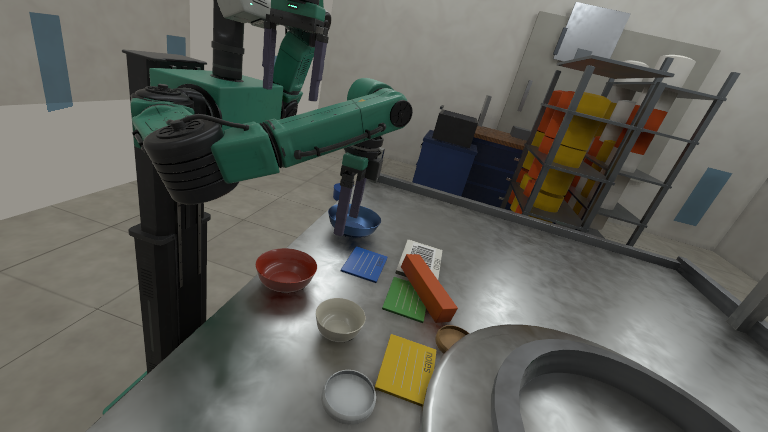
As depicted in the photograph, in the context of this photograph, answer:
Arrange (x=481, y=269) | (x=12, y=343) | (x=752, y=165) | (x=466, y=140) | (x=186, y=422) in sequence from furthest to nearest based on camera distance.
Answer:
(x=752, y=165)
(x=466, y=140)
(x=12, y=343)
(x=481, y=269)
(x=186, y=422)

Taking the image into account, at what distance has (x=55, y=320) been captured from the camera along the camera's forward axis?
156.0 cm

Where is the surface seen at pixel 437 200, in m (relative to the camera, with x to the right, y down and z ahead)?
(0.272, -0.079, 1.692)

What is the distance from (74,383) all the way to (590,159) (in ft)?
13.743

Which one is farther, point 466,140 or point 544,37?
point 544,37

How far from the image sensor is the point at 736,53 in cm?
411.1

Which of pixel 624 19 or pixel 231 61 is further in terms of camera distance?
pixel 624 19

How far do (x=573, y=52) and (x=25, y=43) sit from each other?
261.24 inches

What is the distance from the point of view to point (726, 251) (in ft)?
15.628

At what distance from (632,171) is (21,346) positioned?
4413mm

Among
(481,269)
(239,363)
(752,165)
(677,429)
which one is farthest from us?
(752,165)

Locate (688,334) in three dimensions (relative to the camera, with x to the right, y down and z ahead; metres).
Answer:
(0.985, 0.383, 1.078)

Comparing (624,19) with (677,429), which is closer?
(677,429)

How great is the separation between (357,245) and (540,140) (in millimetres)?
2878

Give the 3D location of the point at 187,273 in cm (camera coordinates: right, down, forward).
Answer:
(-59.0, 17.3, 100.0)

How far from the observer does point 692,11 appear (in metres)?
4.062

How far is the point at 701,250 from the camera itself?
4.892 meters

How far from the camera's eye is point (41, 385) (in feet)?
4.260

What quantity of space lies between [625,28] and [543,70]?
1.043 m

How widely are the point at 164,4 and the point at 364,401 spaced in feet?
22.875

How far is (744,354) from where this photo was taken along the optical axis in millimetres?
1047

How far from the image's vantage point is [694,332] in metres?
1.098

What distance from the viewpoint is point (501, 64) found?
4.720m
